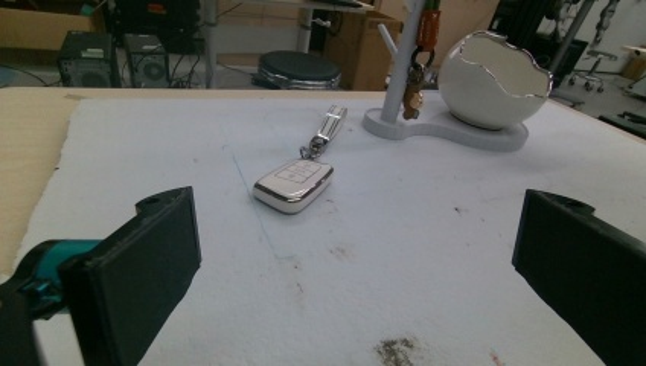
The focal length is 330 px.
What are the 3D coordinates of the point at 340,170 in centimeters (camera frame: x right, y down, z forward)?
(1.6, -1.2, 31.4)

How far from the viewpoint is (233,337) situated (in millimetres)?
165

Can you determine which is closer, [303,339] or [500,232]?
[303,339]

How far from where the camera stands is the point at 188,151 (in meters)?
0.294

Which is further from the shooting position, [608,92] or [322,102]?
[608,92]

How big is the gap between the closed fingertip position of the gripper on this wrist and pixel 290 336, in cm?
9.6

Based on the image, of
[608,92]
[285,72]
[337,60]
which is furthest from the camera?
[608,92]

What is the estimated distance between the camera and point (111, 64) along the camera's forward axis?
4.242 ft

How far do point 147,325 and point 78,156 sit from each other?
26.1cm

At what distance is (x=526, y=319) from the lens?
0.205 metres

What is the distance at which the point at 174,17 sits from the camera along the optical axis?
238.7cm

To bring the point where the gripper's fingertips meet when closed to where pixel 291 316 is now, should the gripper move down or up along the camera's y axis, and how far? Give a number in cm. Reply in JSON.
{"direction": "down", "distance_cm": 6.5}

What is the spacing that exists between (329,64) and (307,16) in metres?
0.843

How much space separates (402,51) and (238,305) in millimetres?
297

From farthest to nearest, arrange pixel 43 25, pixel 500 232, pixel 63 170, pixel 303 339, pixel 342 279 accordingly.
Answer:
pixel 43 25 > pixel 500 232 > pixel 63 170 > pixel 342 279 > pixel 303 339

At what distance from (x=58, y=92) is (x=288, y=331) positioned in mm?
407

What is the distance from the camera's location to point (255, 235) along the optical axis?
8.86 inches

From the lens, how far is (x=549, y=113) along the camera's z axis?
599mm

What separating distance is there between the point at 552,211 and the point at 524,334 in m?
0.159

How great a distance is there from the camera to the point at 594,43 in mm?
3135

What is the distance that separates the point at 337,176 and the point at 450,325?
0.509 ft

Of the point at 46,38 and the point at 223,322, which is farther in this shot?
the point at 46,38

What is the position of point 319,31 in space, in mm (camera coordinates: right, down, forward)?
(-32, -1184, 2576)

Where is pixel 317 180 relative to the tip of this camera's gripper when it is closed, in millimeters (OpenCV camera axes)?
(-14, -9, 149)

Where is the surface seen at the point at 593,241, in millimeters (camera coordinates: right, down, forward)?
(55, 12, 67)

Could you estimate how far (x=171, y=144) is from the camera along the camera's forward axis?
30.0 centimetres

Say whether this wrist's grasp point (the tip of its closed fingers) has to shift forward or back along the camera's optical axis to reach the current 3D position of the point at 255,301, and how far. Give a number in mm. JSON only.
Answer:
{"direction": "forward", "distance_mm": 71}
